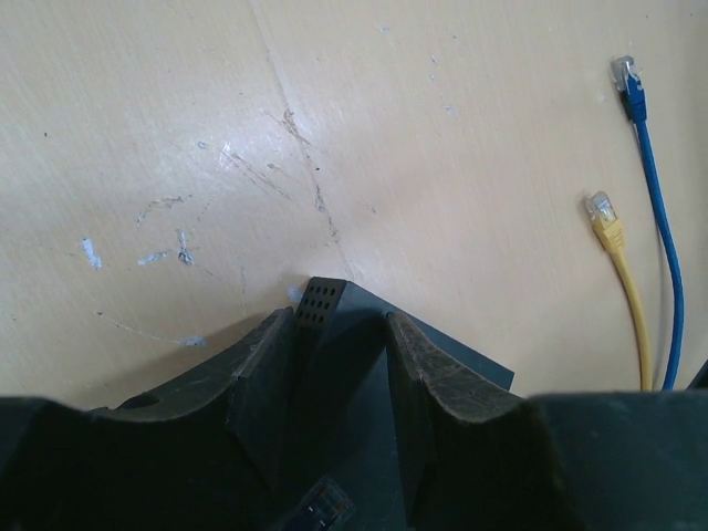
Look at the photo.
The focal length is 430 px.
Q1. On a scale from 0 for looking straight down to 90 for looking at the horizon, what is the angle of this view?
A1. 33 deg.

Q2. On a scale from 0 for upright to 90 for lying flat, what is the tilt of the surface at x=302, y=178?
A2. 90 deg.

